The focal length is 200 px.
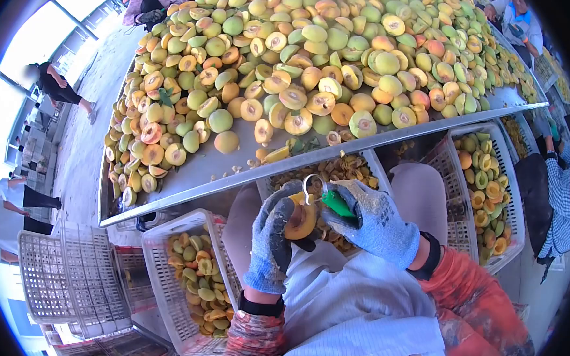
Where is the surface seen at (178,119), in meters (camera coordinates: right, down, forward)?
(-0.323, -0.183, 0.530)

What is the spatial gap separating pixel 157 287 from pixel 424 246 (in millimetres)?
842

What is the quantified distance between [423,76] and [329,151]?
36.4 centimetres

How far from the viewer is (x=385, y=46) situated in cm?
39.8

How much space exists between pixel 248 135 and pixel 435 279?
0.492 metres

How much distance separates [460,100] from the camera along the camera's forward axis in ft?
1.149

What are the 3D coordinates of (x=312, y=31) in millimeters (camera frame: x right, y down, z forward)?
(71, -370, 401)

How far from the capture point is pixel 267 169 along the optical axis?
0.397 meters

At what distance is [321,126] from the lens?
17.25 inches

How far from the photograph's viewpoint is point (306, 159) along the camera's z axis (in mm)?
390

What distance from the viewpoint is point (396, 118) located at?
15.67 inches

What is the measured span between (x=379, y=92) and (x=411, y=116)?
3.77 inches

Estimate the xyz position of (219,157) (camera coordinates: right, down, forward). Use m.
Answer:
(-0.168, -0.054, 0.497)

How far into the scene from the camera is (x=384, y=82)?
0.392 metres

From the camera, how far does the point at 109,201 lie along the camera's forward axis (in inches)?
22.44

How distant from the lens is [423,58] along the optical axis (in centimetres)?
40.1

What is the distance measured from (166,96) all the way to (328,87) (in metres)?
0.455
